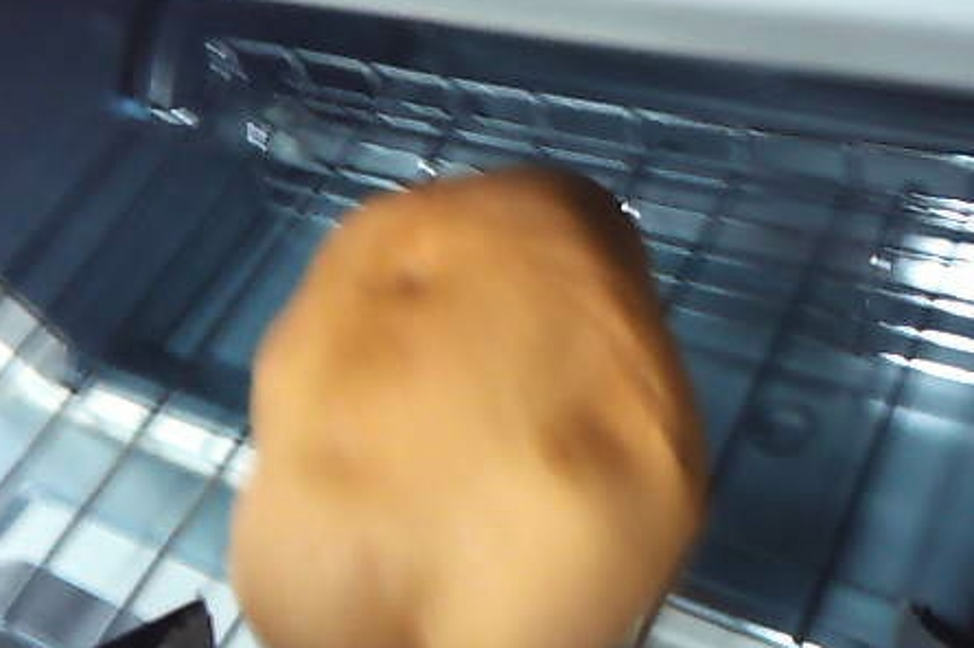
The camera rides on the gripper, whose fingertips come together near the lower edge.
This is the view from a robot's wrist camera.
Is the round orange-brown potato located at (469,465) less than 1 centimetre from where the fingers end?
Nope.
